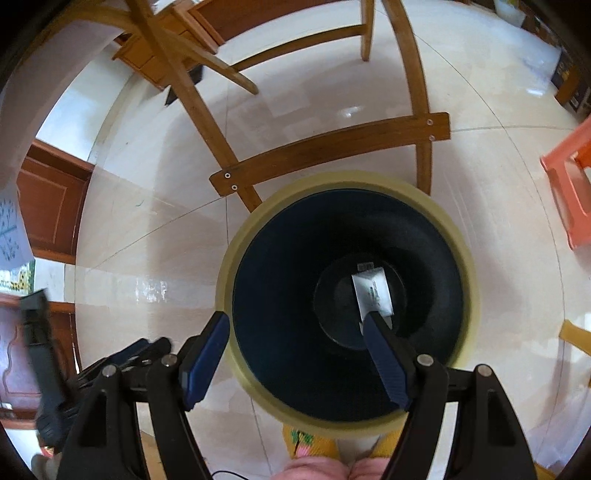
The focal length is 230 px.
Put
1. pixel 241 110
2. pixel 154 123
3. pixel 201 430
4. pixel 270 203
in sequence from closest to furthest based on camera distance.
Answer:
pixel 270 203, pixel 201 430, pixel 241 110, pixel 154 123

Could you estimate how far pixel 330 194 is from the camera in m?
0.200

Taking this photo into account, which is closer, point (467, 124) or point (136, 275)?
point (467, 124)

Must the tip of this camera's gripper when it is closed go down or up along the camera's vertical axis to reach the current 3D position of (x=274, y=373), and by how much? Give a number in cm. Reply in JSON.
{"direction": "down", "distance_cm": 9.8}

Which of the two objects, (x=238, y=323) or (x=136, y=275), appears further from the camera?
(x=136, y=275)

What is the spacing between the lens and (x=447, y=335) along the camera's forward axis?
167mm

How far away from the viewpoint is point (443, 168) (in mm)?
373

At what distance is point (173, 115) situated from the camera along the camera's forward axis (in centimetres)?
79.3

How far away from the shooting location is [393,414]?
5.79 inches

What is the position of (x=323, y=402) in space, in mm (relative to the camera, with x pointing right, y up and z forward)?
(29, -158, 204)

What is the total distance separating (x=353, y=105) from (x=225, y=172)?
0.377 metres

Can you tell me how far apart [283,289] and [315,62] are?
2.395 ft

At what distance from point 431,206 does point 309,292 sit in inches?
10.26

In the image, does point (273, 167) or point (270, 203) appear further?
point (273, 167)

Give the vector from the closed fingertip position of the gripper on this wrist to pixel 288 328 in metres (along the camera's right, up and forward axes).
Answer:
(-0.013, -0.070, 0.184)

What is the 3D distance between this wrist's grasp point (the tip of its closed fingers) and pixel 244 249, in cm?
10.4

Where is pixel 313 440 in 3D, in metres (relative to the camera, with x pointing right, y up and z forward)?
(0.031, -0.349, 0.317)

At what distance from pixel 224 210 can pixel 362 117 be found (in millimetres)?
415

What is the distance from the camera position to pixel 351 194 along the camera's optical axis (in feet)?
0.650

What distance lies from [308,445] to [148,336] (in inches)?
23.03

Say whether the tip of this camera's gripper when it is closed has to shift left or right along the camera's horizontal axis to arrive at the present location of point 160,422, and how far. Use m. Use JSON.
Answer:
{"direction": "left", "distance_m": 0.041}

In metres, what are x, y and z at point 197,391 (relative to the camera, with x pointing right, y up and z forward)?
(-0.037, -0.052, 0.068)

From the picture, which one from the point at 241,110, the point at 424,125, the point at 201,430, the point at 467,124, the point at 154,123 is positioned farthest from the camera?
the point at 154,123

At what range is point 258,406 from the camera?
438mm

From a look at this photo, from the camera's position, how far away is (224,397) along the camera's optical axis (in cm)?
46.8

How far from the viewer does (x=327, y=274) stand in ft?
1.285

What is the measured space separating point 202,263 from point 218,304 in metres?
0.376
